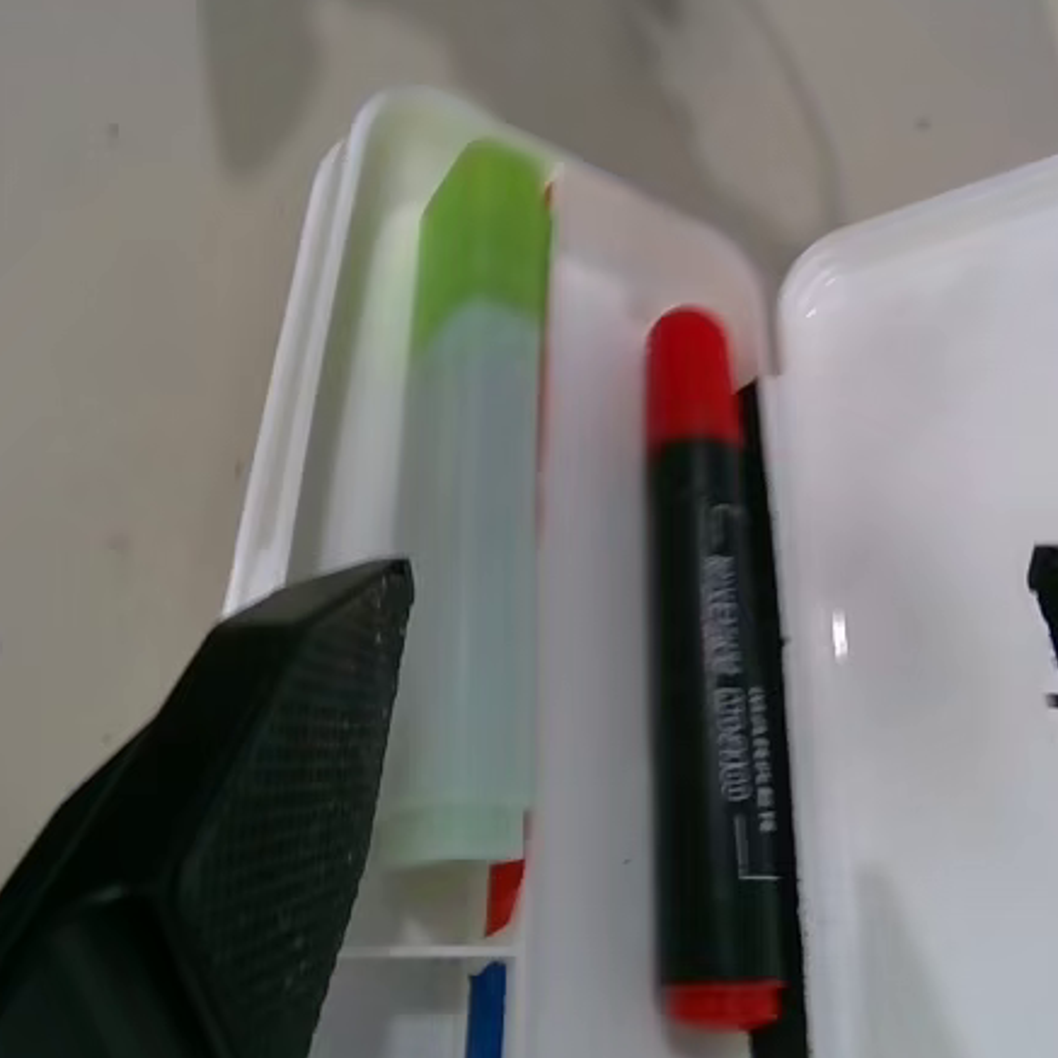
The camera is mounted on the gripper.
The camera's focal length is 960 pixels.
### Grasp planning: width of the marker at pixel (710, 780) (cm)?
approx. 1.7 cm

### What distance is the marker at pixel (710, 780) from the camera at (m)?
approx. 0.140 m

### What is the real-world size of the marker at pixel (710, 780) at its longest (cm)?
approx. 12.2 cm

